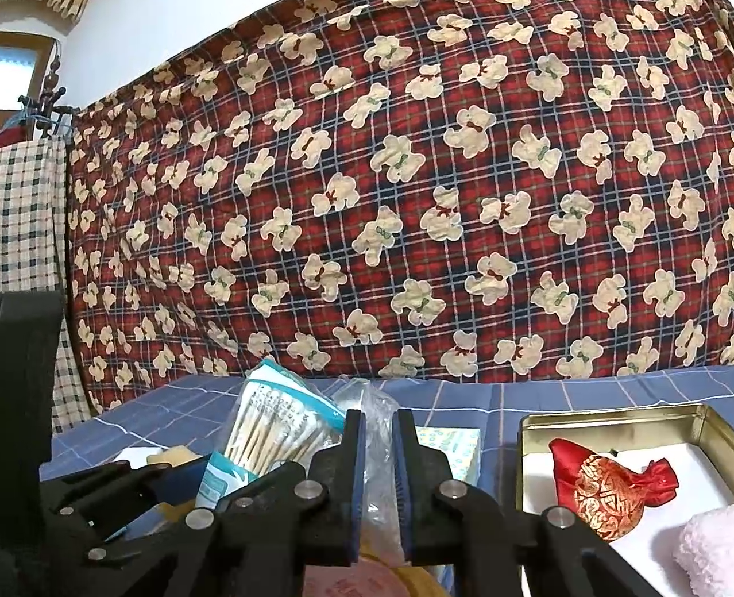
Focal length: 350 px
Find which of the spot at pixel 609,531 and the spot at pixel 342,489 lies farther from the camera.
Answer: The spot at pixel 609,531
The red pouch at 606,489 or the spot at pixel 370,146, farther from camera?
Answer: The spot at pixel 370,146
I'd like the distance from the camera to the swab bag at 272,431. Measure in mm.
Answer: 156mm
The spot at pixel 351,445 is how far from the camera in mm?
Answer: 96mm
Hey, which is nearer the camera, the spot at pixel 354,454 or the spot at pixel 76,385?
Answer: The spot at pixel 354,454
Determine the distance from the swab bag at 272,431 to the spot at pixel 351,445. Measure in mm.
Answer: 76mm
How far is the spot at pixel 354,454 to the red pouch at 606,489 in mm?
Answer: 178mm
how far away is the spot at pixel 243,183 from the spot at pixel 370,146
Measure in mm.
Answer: 223mm
